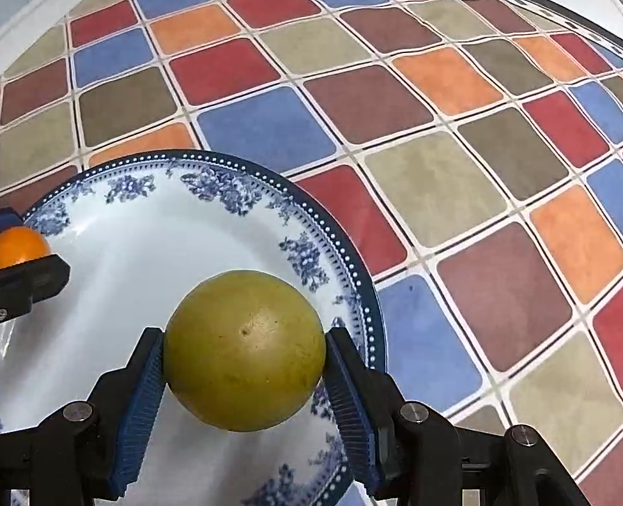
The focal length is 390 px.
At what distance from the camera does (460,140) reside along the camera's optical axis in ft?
0.776

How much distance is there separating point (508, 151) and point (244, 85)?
18.5cm

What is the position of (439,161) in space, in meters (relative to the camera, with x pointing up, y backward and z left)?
(0.054, -0.227, -0.079)

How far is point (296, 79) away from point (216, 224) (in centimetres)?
12.8

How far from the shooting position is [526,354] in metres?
0.177

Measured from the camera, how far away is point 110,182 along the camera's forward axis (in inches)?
7.73

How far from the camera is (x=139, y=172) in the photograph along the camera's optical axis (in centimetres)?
20.0

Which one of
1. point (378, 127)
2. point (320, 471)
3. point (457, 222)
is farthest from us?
point (378, 127)

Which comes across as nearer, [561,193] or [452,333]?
[452,333]

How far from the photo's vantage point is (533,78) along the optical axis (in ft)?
0.914

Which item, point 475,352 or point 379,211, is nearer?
point 475,352

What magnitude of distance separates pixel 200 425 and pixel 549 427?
0.171 metres

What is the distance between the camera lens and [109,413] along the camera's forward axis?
0.068m

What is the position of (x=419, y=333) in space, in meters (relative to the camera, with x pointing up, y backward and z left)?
(-0.038, -0.181, -0.052)

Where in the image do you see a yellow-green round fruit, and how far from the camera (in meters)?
[246, 351], 0.090 meters

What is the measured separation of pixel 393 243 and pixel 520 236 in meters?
0.081

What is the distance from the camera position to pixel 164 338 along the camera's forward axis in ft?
0.331

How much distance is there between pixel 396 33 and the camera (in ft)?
0.950
